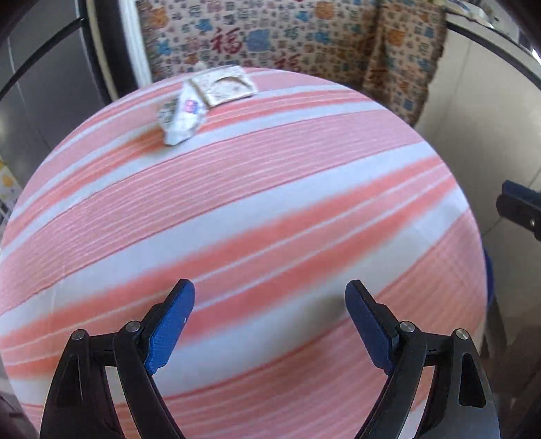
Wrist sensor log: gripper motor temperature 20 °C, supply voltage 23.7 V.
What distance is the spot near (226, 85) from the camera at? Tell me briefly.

Maybe 237 millimeters.

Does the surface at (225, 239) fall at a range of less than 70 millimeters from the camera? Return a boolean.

False

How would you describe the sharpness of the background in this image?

Soft and slightly blurred

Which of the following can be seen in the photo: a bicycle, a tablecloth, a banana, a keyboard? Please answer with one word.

Tablecloth

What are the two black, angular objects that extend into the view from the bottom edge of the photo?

They are the fingers of the gripper.

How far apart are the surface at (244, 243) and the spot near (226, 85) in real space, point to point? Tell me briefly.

Straight line: 221 millimeters.

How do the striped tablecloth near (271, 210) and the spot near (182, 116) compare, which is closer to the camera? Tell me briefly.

Pretty sure it's the striped tablecloth.

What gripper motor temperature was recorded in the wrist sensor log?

20 °C

